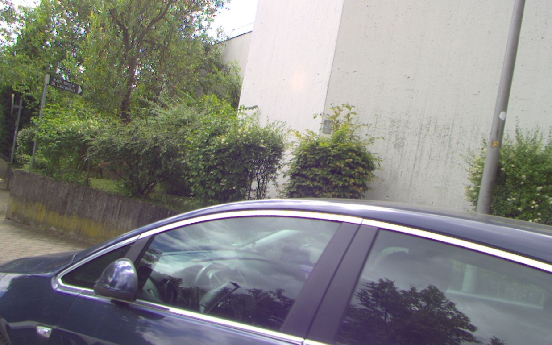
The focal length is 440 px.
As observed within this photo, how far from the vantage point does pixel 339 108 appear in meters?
6.21

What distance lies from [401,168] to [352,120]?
3.51ft

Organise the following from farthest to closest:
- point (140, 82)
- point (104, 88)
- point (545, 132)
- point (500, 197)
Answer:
point (140, 82) > point (104, 88) > point (545, 132) > point (500, 197)

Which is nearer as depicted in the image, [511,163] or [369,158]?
[511,163]

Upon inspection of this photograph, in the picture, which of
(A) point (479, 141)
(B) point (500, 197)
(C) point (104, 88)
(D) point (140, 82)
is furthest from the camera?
(D) point (140, 82)

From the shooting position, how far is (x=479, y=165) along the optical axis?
16.9 ft

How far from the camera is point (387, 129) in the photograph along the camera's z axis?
6.62 metres

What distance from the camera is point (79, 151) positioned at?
821 cm

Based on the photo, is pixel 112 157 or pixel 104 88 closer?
pixel 112 157

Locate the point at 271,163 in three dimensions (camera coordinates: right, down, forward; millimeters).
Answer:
(-74, -131, 6613)

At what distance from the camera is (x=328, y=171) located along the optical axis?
5837 mm

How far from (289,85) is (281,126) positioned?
759 millimetres

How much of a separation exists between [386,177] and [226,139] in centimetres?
244

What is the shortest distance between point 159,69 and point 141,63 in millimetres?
2119

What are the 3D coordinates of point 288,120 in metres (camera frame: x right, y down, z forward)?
(0.21, -0.90, 7.94)

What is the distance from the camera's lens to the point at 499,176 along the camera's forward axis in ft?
15.3

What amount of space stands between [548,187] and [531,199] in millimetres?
231

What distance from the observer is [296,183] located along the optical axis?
19.9 ft

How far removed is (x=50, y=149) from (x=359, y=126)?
237 inches

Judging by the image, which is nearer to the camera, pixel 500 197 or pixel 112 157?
pixel 500 197

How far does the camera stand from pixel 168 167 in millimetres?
6969

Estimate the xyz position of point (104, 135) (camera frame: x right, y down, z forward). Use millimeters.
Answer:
(-3239, -679, 8394)

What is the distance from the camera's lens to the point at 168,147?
7.09 metres
